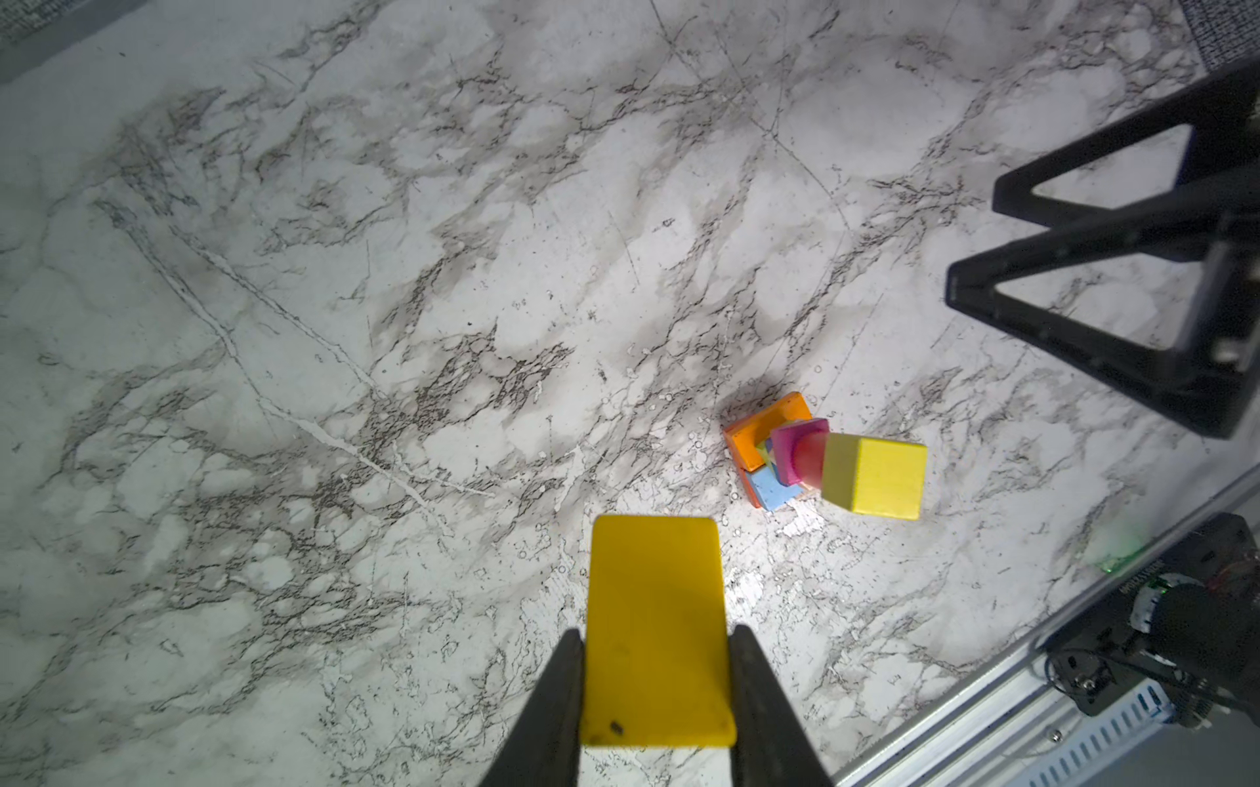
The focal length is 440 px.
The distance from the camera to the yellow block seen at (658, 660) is 8.6 centimetres.
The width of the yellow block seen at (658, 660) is 2.8 centimetres.
